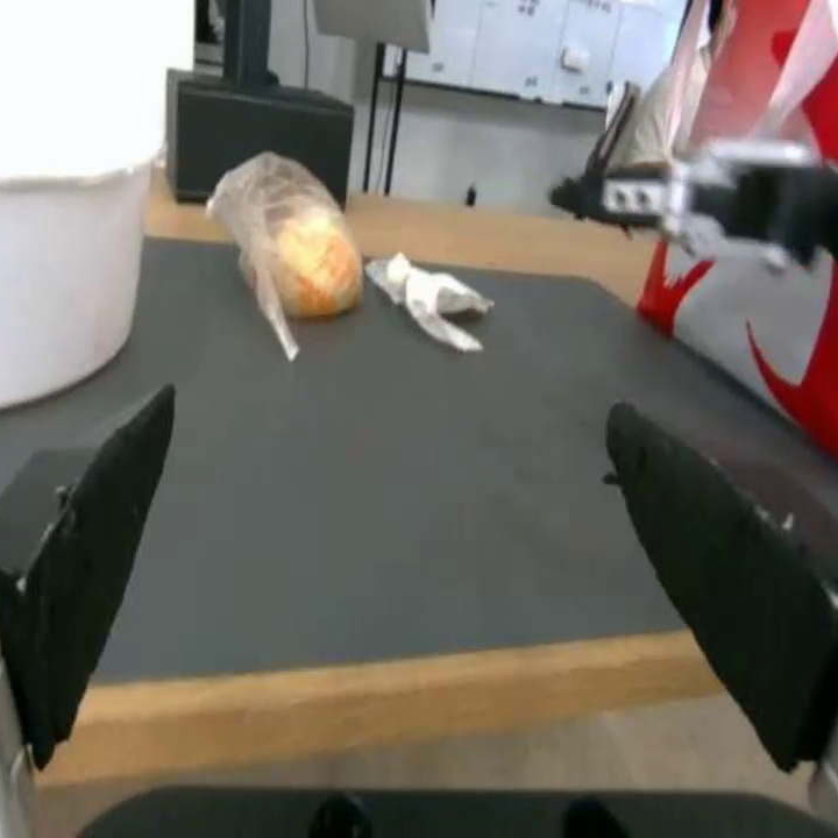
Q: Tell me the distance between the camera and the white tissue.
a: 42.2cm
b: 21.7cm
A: a
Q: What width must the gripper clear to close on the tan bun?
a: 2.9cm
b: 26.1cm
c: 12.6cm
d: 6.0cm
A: d
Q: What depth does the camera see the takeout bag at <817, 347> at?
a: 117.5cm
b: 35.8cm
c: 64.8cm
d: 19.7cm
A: b
